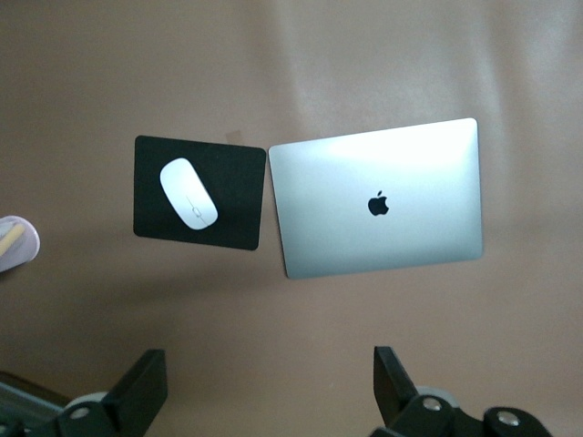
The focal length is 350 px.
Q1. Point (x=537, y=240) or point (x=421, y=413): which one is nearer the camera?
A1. Point (x=421, y=413) is the nearer one.

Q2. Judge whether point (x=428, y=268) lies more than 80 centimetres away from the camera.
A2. No.

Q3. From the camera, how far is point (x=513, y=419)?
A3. The depth is 9.3 centimetres.

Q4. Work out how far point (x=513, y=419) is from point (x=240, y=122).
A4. Roughly 49.7 centimetres.

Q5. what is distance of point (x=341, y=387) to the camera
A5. 59.6 centimetres.

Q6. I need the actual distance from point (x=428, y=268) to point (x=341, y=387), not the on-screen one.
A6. Around 25.1 centimetres.

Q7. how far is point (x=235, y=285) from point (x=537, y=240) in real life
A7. Looks like 47.1 centimetres.

